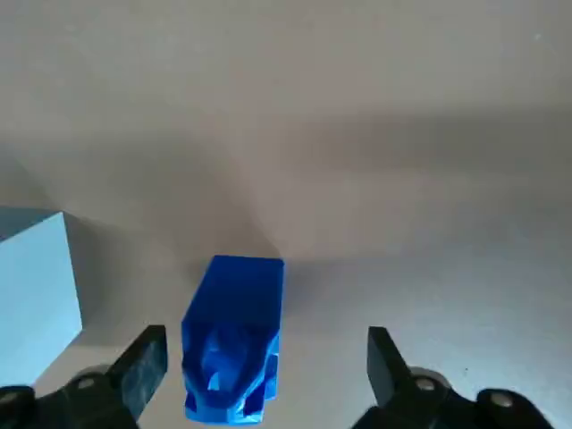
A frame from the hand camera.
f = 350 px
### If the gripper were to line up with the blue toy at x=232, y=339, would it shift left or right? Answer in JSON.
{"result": "left"}

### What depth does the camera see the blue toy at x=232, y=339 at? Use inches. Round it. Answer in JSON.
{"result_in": 6}

